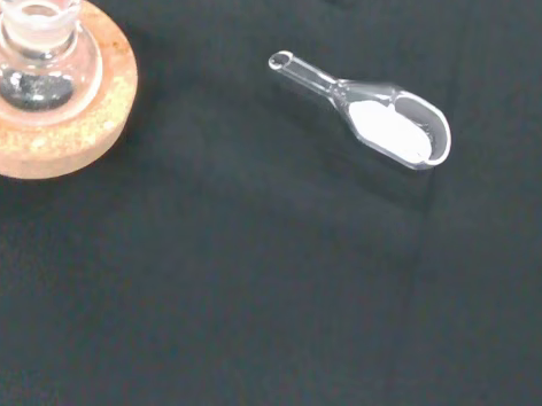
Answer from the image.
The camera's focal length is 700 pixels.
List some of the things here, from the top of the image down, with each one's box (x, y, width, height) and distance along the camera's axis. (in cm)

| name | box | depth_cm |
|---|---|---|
| glass weighing scoop | [269, 50, 182, 120] | 37.5 |
| white powder | [349, 101, 83, 63] | 37.3 |

